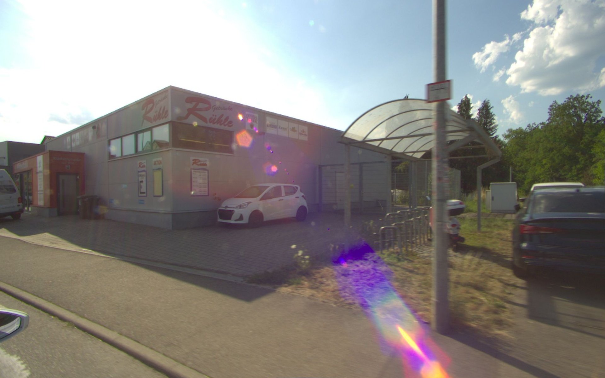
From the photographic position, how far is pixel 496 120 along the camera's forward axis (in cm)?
3765

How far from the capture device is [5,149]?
36083 mm

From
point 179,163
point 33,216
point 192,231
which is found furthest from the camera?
point 33,216

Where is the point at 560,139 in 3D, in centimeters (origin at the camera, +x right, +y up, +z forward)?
(4912, 1011, 5898)

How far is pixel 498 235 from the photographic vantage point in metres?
9.06

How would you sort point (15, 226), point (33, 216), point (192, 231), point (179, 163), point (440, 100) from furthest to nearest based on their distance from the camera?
1. point (33, 216)
2. point (15, 226)
3. point (179, 163)
4. point (192, 231)
5. point (440, 100)

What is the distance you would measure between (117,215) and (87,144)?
537 centimetres

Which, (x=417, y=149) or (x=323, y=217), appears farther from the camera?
(x=323, y=217)

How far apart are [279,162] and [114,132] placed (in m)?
7.48

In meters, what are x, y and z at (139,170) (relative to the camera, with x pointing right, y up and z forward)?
(-6.45, 0.91, 12.18)

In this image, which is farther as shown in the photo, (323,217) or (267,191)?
(323,217)

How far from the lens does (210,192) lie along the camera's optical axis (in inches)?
458

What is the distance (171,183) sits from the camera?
10620 millimetres

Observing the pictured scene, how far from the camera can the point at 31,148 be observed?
37155 mm

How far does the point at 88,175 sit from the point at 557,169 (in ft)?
273

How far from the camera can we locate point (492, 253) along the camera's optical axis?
685cm

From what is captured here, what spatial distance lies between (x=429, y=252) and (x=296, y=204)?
6078 mm

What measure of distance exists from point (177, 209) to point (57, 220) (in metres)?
7.15

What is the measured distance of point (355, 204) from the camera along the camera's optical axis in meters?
19.7

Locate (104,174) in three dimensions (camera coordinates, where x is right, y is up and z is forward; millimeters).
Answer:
(-9469, 920, 14732)

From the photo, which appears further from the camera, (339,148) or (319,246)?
(339,148)

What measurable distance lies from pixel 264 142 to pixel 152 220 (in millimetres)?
5456

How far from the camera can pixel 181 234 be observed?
31.0 feet
